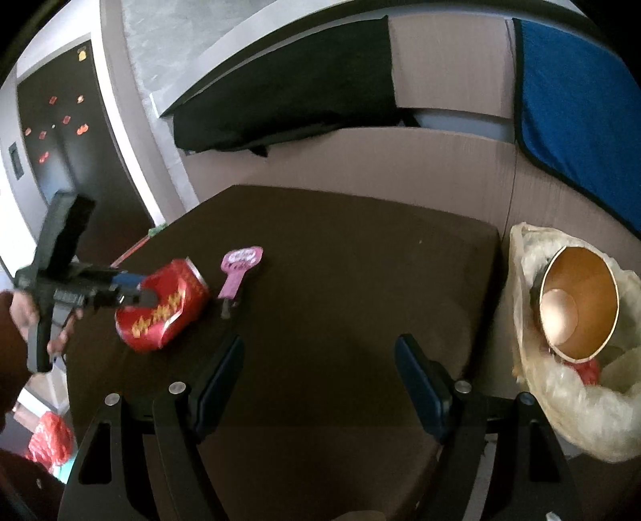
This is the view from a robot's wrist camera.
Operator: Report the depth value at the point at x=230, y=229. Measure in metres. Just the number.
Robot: 0.375
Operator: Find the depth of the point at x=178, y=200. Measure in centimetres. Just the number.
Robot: 76.2
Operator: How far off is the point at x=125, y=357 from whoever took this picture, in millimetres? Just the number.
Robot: 206
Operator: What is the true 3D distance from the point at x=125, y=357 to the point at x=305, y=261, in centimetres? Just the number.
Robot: 24.6
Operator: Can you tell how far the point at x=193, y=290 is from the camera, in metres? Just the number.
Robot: 0.217
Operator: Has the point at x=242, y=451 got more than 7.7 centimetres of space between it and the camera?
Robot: Yes
